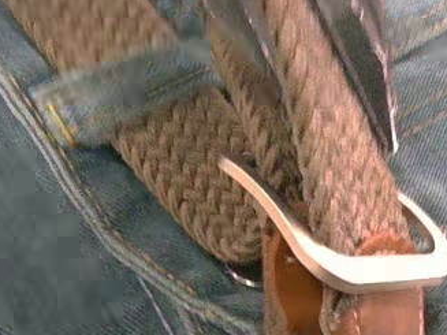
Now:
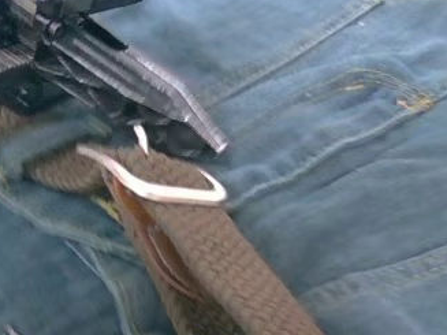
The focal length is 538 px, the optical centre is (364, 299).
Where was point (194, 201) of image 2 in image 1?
moved
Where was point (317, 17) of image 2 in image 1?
out of view
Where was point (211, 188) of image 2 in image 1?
moved
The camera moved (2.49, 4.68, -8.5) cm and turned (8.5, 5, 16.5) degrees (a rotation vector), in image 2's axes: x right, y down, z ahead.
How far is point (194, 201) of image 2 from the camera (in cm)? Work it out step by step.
Same point in image 1: it moved, so can't triangulate
Depth by eye ≈ 18.6 cm
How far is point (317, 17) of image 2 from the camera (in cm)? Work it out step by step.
Same point in image 1: out of view, so can't triangulate
Depth by eye ≈ 30.9 cm
